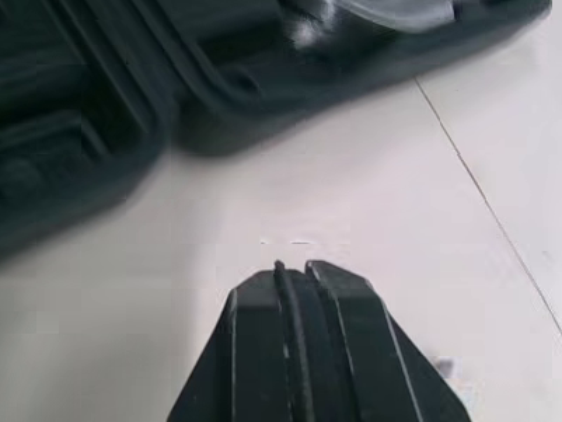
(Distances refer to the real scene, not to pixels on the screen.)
pixel column 386, row 75 / pixel column 436, row 244 distance: 57 mm
depth of pixel column 6, row 369: 107 mm
nearer item, pixel column 60, row 397 vs pixel column 386, row 75: pixel column 60, row 397
pixel column 187, row 208/pixel column 436, row 244 farther from lens: pixel column 436, row 244
depth difference (pixel column 132, row 208 farther than pixel column 195, row 417): 71 mm
est. distance pixel column 60, row 397 to pixel column 132, row 208: 46 mm
